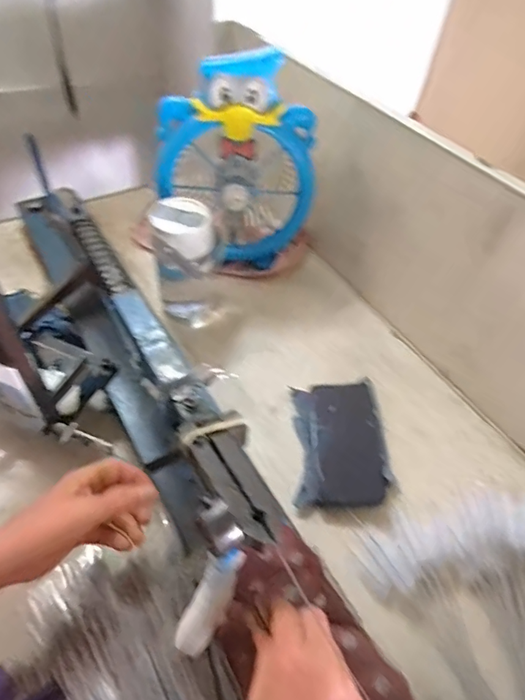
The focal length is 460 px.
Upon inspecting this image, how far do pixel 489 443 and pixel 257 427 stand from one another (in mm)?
302

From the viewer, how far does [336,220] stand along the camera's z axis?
0.746 m

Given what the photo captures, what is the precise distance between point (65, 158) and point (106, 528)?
1039 millimetres

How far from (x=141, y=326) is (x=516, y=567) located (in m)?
0.433

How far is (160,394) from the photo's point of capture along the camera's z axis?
41.9cm

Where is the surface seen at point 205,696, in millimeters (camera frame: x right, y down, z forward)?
(-46, 281, 375)

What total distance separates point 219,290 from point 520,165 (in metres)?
2.007

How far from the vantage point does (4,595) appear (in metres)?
0.452

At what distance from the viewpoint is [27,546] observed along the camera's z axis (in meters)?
0.350

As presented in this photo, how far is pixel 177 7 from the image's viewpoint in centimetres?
100.2

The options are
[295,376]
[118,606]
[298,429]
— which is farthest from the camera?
[295,376]

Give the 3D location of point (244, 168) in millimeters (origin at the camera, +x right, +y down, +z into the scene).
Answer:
(-26, -264, 672)

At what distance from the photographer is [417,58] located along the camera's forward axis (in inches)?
53.74

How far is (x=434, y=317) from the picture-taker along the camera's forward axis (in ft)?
2.127

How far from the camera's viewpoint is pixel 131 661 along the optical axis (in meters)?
0.395

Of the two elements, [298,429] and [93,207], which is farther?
[93,207]

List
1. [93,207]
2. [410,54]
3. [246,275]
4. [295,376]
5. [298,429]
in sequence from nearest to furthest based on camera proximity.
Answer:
[298,429] < [295,376] < [246,275] < [93,207] < [410,54]

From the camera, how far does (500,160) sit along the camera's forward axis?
203.2 centimetres

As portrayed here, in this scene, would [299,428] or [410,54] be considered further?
[410,54]

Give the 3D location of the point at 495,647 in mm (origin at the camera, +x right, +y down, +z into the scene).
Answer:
(216, 275, 428)

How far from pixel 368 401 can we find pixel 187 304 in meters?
0.305

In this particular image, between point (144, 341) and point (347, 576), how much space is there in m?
0.311
